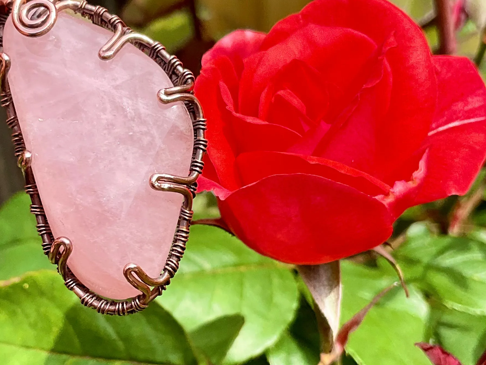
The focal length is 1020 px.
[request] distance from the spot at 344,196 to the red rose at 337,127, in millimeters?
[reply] 21 millimeters
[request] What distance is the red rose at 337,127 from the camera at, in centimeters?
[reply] 21.6 centimeters
